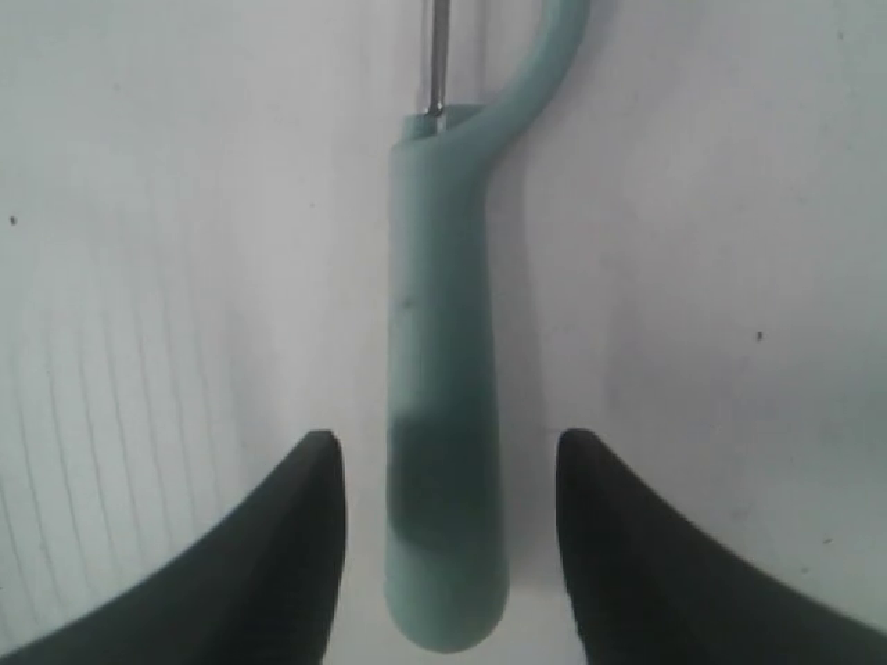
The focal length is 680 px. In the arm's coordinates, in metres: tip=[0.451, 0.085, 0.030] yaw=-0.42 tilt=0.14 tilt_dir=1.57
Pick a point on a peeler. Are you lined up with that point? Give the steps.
Peeler: pixel (441, 348)
Going straight down, the gripper lands at: (452, 476)
Offset right in the picture ~ -0.003 m
Offset up in the picture ~ 0.024 m
Picture right, in the arm's axes = (cos(yaw), sin(yaw)) = (cos(-0.42), sin(-0.42)) = (0.913, -0.408)
Picture up, in the arm's axes = (-sin(yaw), cos(yaw)) = (0.408, 0.913)
Move = offset right * picture right + offset up * picture up = -0.003 * (0.913, -0.408) + 0.024 * (0.408, 0.913) = (0.007, 0.023) m
Goal = tip + move = (0.451, 0.085) + (0.007, 0.023) = (0.458, 0.108) m
Length of the move = sqrt(0.007**2 + 0.023**2) = 0.024 m
Lined up (within 0.02 m)? 0.024 >= 0.02, so no
